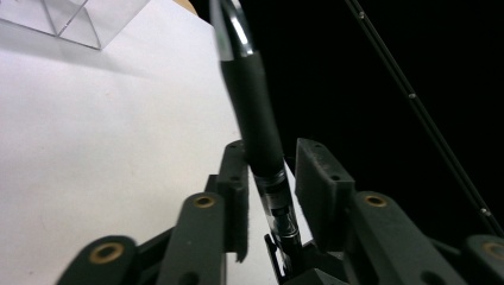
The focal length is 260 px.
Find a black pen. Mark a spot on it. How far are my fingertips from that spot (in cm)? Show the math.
Where the fingertips would meet: pixel (273, 159), depth ~ 11.4 cm
Black pen: pixel (241, 68), depth ~ 7.7 cm
Ahead = object depth - fingertip depth = 7.7 - 11.4 = -3.7 cm
Right of the fingertips ~ -1.3 cm
Down from the fingertips ~ -3.0 cm
Total distance = sqrt(ahead**2 + right**2 + down**2) = sqrt((-3.7)**2 + (-1.3)**2 + (-3.0)**2) = 4.9 cm
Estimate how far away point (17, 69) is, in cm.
17.6
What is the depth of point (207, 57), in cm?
47.3
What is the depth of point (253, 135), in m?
0.087
